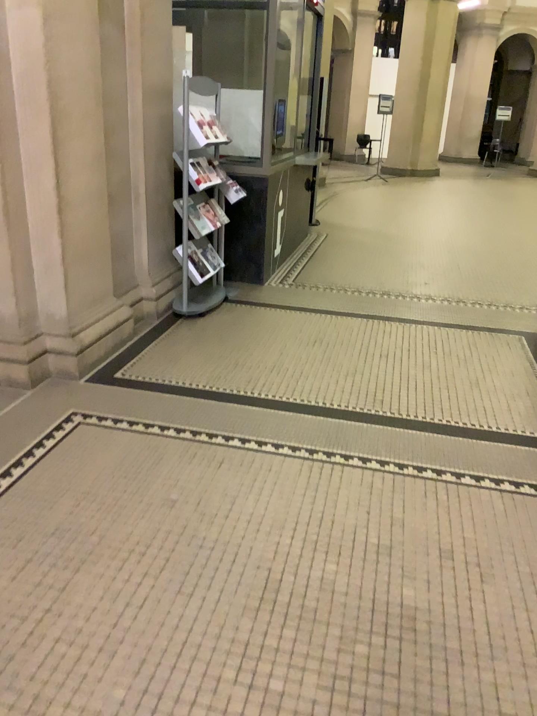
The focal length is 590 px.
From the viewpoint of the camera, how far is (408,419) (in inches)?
119

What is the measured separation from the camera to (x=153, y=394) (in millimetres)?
3166

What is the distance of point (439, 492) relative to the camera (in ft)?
8.02

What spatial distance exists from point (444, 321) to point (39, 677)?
3.70 meters

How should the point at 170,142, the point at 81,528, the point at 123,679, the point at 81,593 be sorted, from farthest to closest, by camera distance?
1. the point at 170,142
2. the point at 81,528
3. the point at 81,593
4. the point at 123,679

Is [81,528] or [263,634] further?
[81,528]

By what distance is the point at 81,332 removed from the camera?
3367 millimetres

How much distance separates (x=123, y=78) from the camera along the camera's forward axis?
3.55 m

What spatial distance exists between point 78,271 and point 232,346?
108cm

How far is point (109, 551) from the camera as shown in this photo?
2051mm

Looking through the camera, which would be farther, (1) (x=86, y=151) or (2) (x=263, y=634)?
(1) (x=86, y=151)

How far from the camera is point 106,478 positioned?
96.4 inches

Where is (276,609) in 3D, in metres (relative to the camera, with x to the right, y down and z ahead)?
(0.03, 0.81, 1.84)

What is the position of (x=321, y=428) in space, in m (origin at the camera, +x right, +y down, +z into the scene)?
(0.27, 0.38, 2.93)

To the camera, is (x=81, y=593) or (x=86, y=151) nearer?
(x=81, y=593)

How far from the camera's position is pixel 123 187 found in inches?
148

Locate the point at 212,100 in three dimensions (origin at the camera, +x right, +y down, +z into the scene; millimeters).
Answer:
(-414, -1885, 4484)

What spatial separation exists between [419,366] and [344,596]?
204cm

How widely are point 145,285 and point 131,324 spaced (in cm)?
36

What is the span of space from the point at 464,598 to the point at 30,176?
2637mm

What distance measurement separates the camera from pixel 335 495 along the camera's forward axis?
7.92 feet

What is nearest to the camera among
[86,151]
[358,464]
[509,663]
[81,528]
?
[509,663]

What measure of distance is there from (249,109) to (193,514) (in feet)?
12.4
